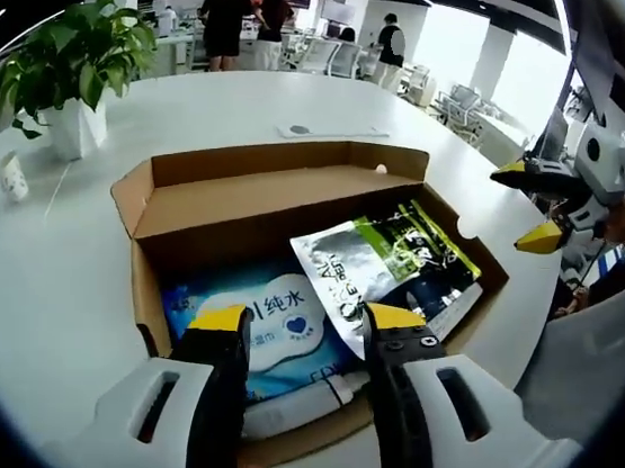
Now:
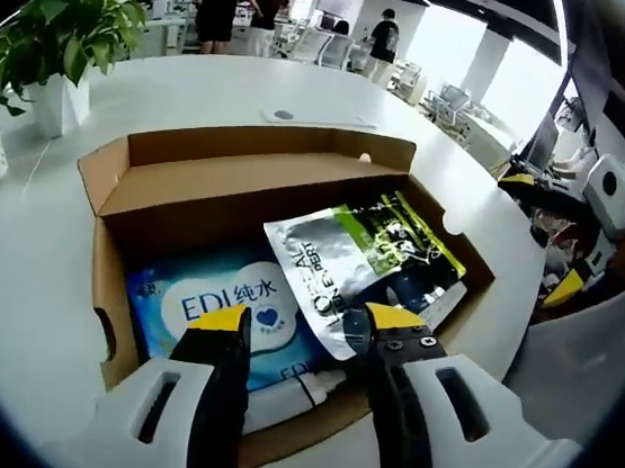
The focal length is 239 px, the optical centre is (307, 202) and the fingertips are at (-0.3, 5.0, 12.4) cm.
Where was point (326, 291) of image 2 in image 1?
[350, 298]
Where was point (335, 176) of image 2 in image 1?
[354, 190]
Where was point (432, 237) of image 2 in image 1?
[448, 242]
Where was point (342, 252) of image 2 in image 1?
[364, 262]
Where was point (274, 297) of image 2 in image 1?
[302, 306]
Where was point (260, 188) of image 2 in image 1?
[285, 206]
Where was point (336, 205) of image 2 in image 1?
[356, 217]
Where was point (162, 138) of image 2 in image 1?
[185, 160]
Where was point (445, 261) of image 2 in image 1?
[461, 264]
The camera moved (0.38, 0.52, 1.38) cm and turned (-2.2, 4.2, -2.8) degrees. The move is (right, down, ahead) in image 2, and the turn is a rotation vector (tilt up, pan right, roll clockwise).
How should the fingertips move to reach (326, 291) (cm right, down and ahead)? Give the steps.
Same point in image 1: (350, 298)
Lens distortion: small
With the camera's turn undone = (350, 298) rotated by (2.2, -4.2, 2.8) degrees = (327, 288)
Disparity in y = 288 - 291 = -3 px, too small to triangulate
Depth by eye: about 15.5 cm
Right of the camera: about 1.2 cm
Down from the camera: about 6.1 cm
Offset = (right, down, depth) - fingertips = (1.2, 6.1, 15.5) - (-0.3, 5.0, 12.4) = (1.5, 1.1, 3.1) cm
Would closing now pinch that exact spot? no
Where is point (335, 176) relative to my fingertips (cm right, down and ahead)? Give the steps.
Same point in image 1: (354, 190)
Lens distortion: small
With the camera's turn undone = (354, 190) rotated by (2.2, -4.2, 2.8) degrees = (337, 183)
Disparity in y = 183 - 176 = 7 px, too small to triangulate
Depth by eye: about 21.4 cm
Right of the camera = (x - centre x) * depth / focal length = (335 - 307) * 21.4 / 239 = 2.5 cm
Down from the camera = (y - centre y) * depth / focal length = (176 - 202) * 21.4 / 239 = -2.3 cm
Offset = (right, down, depth) - fingertips = (2.5, -2.3, 21.4) - (-0.3, 5.0, 12.4) = (2.8, -7.3, 9.0) cm
Would closing now pinch that exact spot? no
